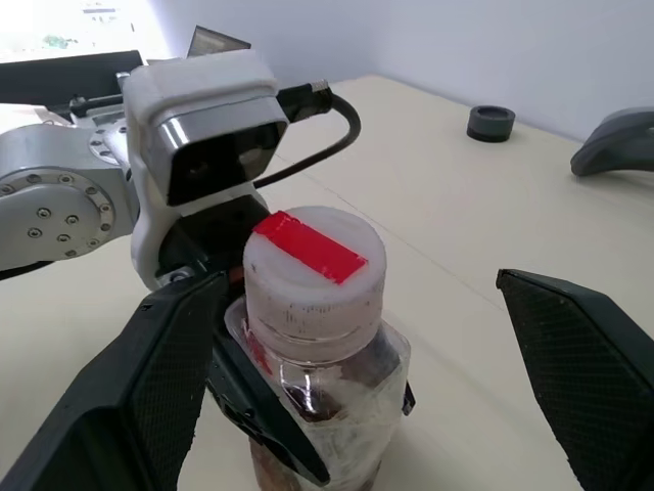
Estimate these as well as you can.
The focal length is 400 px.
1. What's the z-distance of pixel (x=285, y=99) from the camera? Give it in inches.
5.5 inches
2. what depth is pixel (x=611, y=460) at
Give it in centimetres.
6.4 centimetres
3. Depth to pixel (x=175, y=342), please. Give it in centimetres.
7.1 centimetres
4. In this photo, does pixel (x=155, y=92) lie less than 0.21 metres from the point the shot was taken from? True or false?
true
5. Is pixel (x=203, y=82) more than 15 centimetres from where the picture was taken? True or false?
false
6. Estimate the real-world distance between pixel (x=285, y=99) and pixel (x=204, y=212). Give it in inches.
2.3 inches
